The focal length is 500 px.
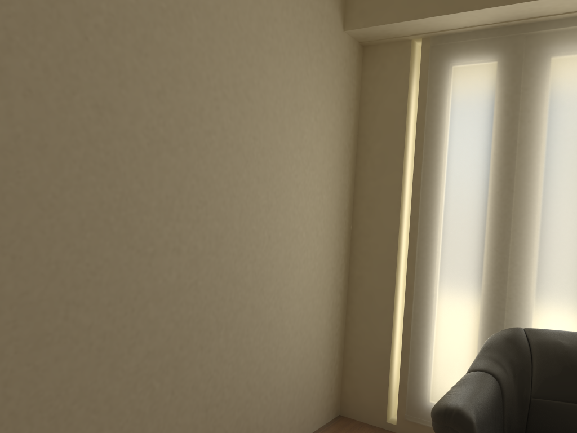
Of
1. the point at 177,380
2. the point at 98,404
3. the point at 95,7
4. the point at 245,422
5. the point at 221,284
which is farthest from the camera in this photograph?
the point at 245,422

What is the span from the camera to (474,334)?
302 centimetres

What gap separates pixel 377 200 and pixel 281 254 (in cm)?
94

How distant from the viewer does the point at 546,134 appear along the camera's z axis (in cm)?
283

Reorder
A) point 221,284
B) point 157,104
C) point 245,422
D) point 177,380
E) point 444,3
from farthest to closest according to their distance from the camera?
1. point 444,3
2. point 245,422
3. point 221,284
4. point 177,380
5. point 157,104

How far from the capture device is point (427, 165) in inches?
126

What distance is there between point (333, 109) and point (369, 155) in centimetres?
46

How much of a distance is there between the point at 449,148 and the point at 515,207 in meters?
0.53

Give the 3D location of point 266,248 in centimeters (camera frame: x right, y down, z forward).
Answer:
(-12, 17, 268)

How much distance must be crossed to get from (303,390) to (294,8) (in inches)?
88.7

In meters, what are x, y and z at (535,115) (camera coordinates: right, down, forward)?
(1.41, -0.58, 2.86)

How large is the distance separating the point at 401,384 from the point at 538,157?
1650 mm

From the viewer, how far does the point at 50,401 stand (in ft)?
5.55

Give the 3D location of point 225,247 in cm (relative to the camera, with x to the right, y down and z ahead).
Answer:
(-30, 15, 240)

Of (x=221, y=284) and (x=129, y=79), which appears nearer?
(x=129, y=79)

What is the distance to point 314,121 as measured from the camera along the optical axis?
9.85 ft

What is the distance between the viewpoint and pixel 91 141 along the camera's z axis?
5.76 ft

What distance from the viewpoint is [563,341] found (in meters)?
2.50

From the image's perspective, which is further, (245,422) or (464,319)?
(464,319)

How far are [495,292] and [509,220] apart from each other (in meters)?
0.44

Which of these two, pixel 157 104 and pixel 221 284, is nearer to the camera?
pixel 157 104

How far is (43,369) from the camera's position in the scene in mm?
1660

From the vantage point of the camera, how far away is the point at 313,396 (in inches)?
126
